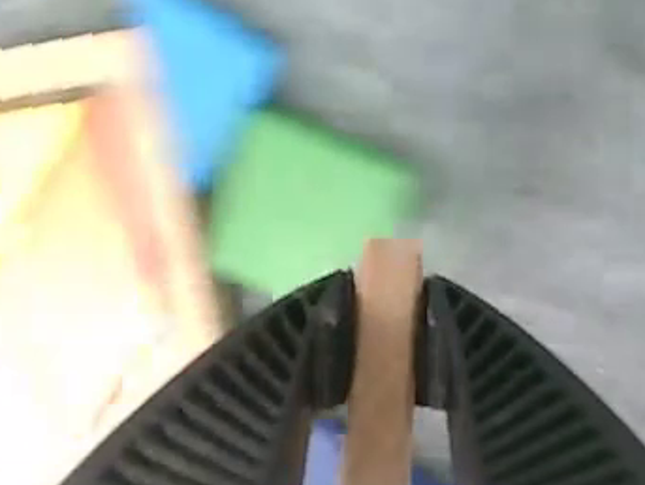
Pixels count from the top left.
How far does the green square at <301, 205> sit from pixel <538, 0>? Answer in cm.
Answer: Straight line: 6 cm.
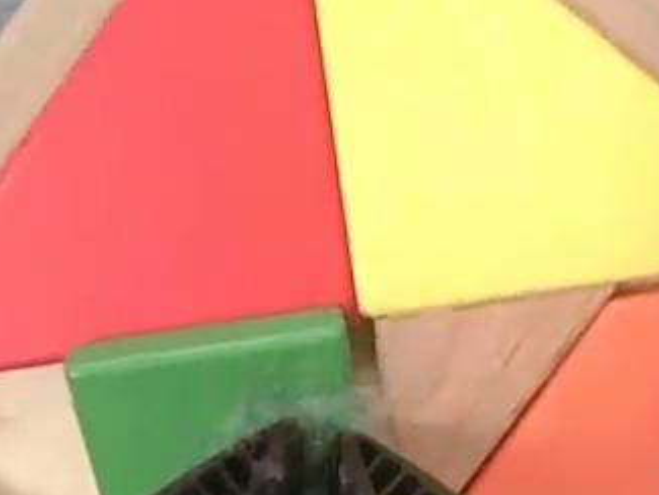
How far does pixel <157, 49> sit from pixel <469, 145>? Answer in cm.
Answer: Straight line: 4 cm.
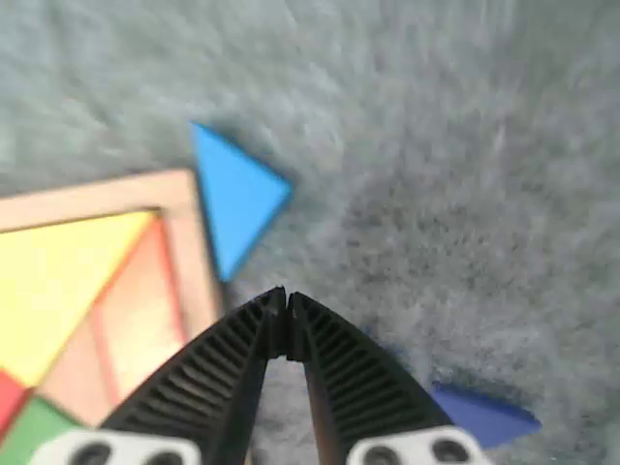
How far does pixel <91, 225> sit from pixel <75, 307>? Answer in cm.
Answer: Straight line: 3 cm.
